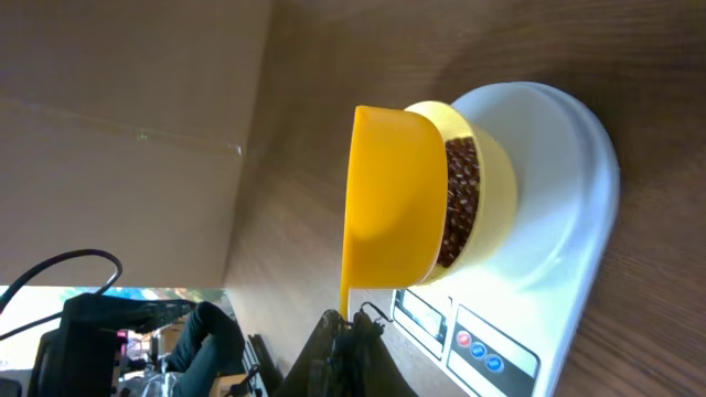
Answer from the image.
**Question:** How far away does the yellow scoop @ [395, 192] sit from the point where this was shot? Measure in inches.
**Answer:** Approx. 4.0 in.

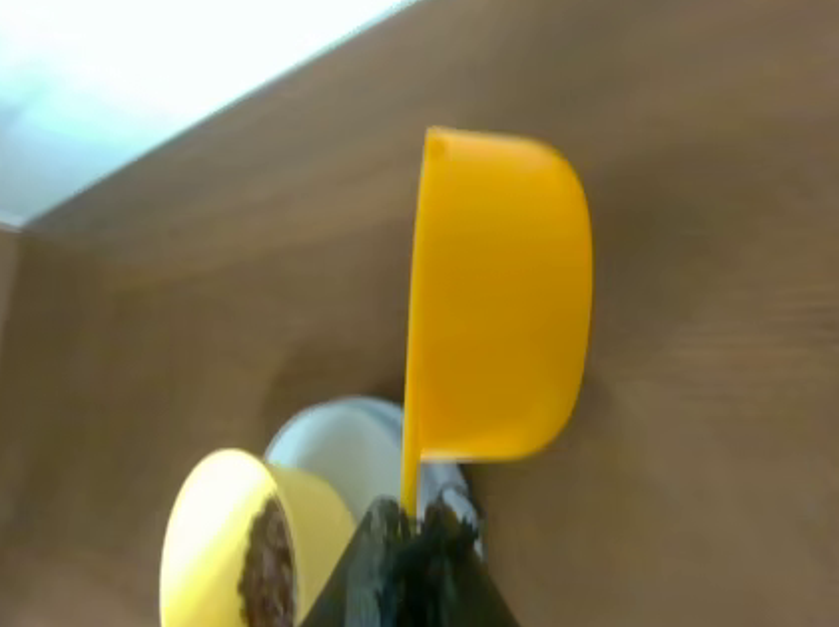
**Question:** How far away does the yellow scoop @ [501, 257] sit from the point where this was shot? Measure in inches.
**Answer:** Approx. 4.0 in.

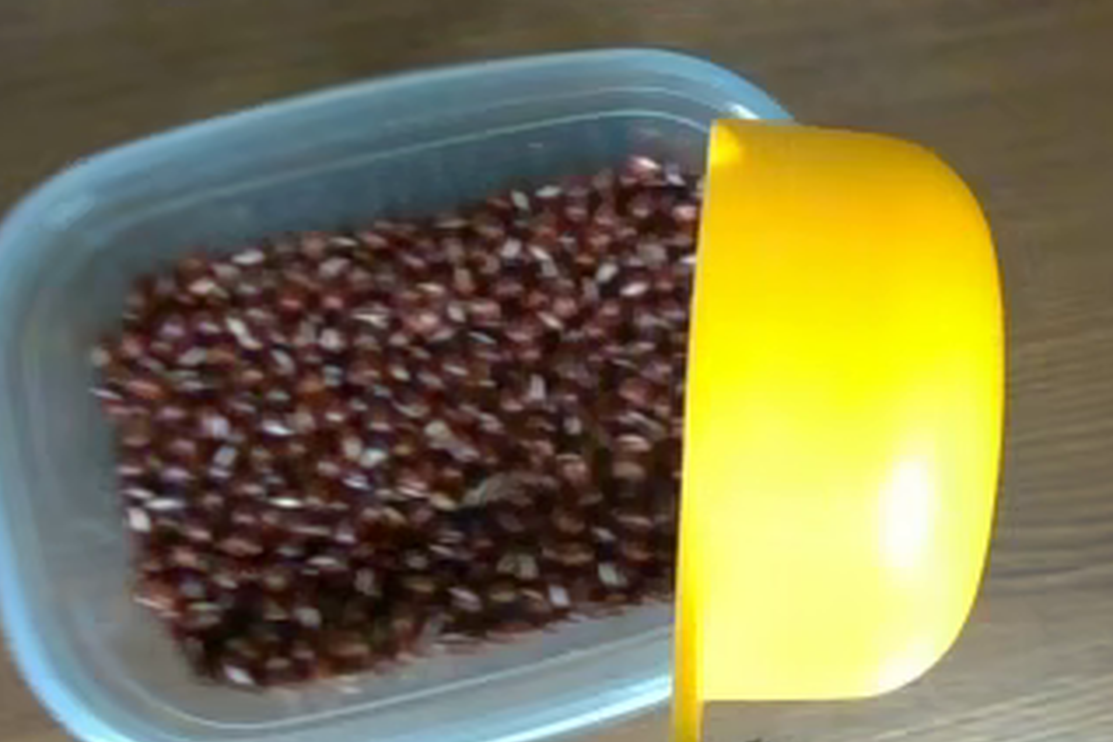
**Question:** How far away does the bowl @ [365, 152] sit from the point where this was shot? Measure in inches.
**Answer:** Approx. 8.3 in.

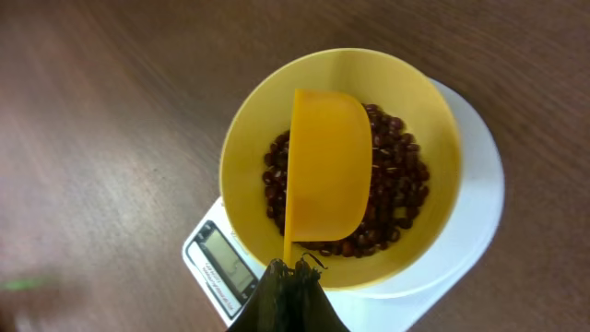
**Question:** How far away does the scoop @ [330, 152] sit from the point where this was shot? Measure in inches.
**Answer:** Approx. 4.2 in.

